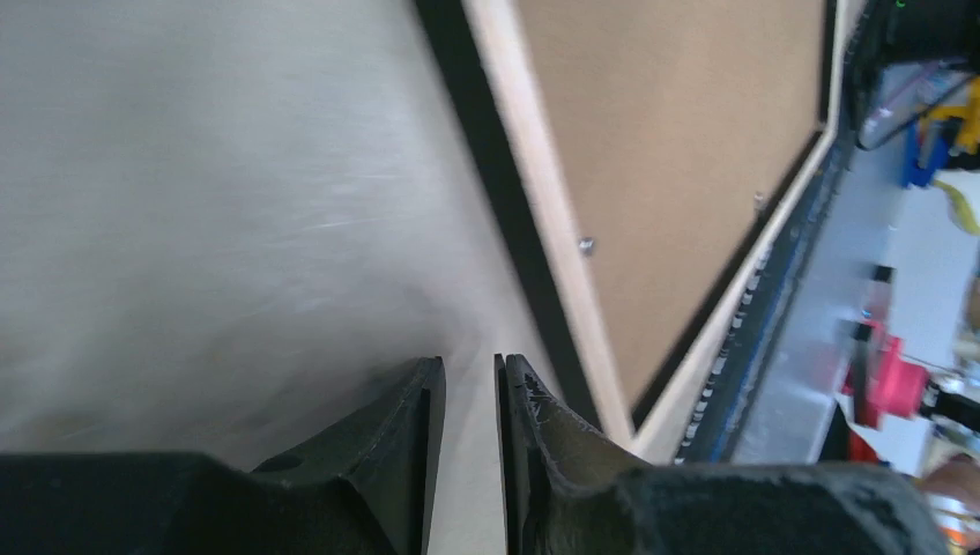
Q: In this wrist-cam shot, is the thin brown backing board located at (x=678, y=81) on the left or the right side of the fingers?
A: right
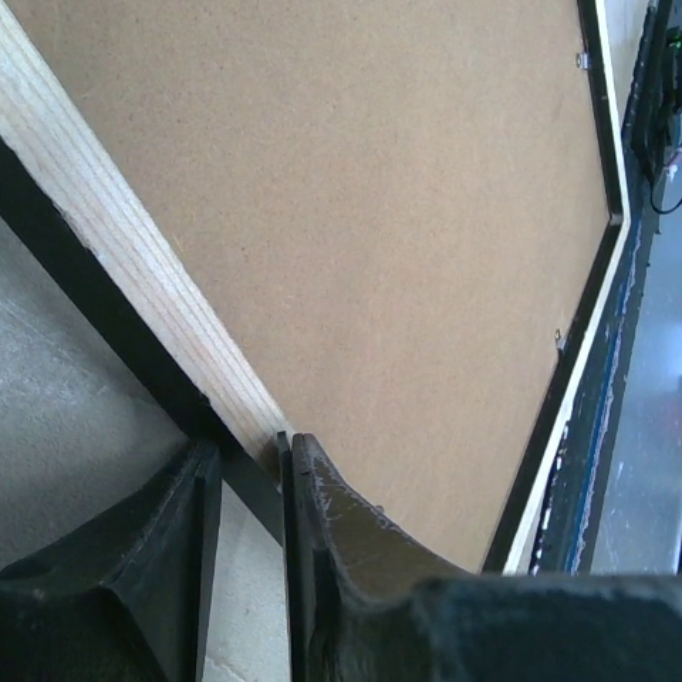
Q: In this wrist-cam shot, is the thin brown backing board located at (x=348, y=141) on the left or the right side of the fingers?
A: right
